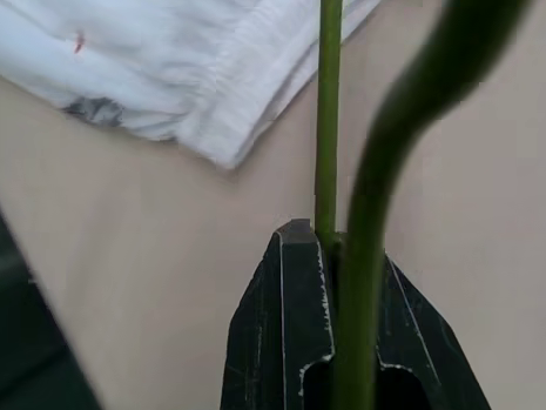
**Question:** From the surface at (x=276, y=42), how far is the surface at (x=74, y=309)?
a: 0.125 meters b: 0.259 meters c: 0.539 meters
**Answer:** a

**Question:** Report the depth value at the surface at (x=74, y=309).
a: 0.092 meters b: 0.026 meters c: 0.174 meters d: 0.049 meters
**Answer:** c

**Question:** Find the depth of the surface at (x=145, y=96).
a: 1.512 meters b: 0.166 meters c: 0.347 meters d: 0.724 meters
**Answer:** b

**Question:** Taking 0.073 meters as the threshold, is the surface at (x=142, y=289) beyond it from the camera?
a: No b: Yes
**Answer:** b

